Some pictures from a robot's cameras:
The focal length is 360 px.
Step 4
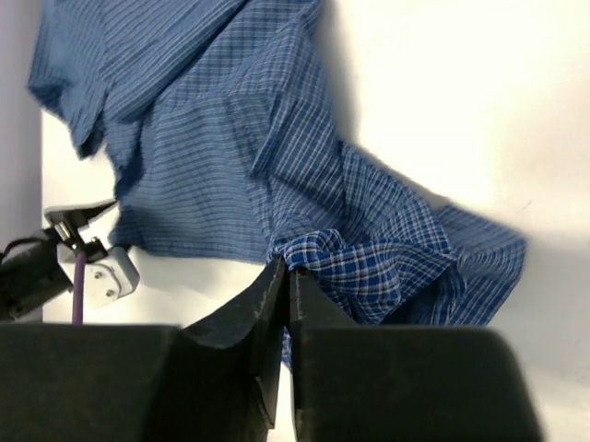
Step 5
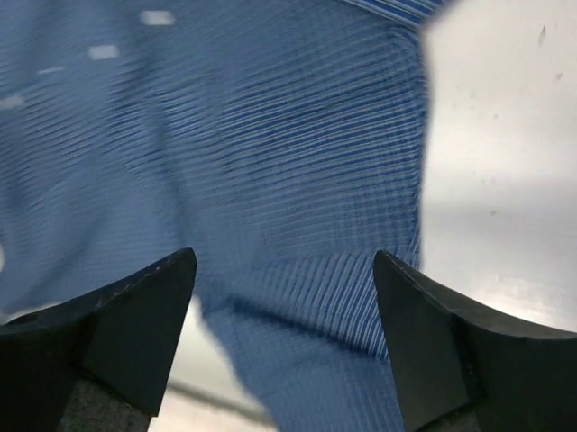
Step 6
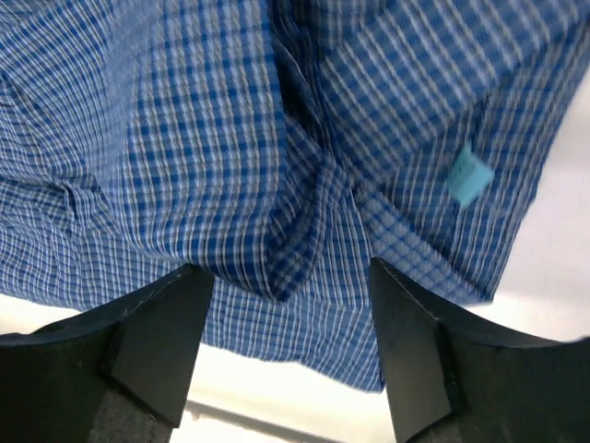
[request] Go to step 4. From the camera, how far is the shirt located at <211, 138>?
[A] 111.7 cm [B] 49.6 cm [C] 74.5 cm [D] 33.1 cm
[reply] D
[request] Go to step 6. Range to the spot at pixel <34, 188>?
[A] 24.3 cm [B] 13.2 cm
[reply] A
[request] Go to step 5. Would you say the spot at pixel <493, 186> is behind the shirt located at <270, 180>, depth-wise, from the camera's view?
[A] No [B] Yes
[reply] A
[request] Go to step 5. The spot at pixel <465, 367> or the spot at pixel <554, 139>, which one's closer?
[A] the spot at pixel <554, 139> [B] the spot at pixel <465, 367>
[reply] B
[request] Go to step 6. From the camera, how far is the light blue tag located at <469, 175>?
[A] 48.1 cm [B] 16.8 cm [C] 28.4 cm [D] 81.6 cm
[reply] B
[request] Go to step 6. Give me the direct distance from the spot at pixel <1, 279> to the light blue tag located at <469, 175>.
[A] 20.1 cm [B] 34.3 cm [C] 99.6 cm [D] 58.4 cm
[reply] B
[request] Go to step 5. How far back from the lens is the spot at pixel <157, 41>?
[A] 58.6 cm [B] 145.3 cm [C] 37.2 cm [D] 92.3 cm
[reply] C
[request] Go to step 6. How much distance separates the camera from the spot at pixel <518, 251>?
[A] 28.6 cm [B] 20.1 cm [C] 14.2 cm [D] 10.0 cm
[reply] B
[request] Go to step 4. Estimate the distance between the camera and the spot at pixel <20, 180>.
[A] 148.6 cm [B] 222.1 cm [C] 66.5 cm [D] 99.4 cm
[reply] C
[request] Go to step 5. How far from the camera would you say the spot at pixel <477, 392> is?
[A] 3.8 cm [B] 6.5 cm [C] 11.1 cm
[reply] B
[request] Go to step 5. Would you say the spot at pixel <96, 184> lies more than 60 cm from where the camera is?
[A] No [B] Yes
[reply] A
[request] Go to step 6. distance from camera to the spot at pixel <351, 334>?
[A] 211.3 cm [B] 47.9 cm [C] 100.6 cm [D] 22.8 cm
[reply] D
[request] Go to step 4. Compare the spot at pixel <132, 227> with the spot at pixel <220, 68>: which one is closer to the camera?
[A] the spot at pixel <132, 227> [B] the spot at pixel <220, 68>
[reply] B
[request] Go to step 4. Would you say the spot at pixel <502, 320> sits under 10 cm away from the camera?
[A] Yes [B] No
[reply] B
